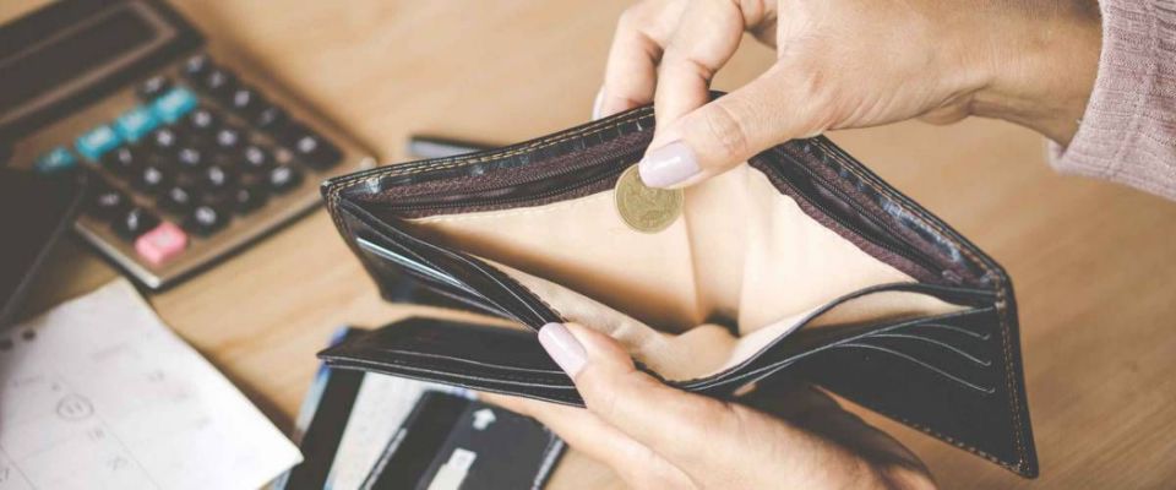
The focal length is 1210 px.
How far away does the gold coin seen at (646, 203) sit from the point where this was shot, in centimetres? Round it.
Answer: Maybe 35 centimetres.
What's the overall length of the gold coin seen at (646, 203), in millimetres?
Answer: Maybe 20 millimetres.
